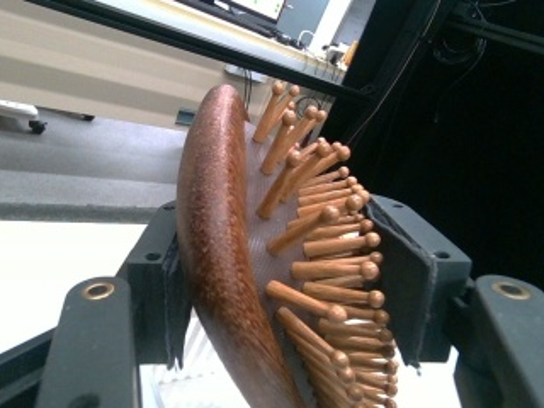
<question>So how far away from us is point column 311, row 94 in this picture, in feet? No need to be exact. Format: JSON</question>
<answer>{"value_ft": 5}</answer>
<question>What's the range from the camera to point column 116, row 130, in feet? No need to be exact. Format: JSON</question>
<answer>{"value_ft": 6}</answer>
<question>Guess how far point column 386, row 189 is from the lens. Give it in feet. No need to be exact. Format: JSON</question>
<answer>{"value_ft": 5}</answer>
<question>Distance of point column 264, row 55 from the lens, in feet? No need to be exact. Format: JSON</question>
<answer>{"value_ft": 4}</answer>
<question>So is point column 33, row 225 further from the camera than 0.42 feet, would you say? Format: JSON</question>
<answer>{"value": true}</answer>
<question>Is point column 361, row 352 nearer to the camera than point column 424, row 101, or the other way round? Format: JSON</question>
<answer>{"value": "point column 361, row 352"}</answer>
